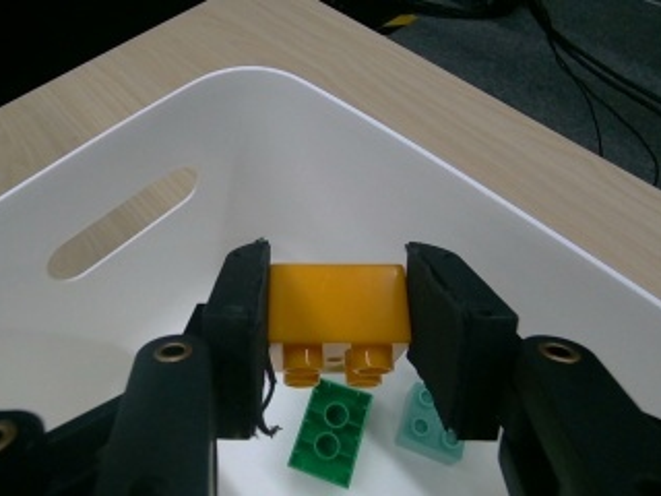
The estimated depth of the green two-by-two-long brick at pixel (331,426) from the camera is twenty-four centimetres.
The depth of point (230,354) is seven centimetres.
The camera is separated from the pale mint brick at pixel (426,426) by twenty-four centimetres.
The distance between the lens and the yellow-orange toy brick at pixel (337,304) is ten centimetres.
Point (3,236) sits sixteen centimetres from the camera.
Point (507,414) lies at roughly eight centimetres from the camera.
